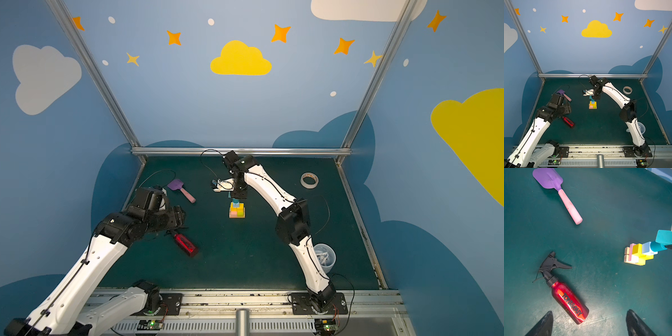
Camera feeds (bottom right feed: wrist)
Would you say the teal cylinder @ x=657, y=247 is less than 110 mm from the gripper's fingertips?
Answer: no
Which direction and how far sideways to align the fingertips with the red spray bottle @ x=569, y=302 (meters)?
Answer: 0.049 m left
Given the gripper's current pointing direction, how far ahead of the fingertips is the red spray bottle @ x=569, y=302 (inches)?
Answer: 4.3 in
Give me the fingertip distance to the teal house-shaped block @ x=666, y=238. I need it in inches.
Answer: 9.2 in
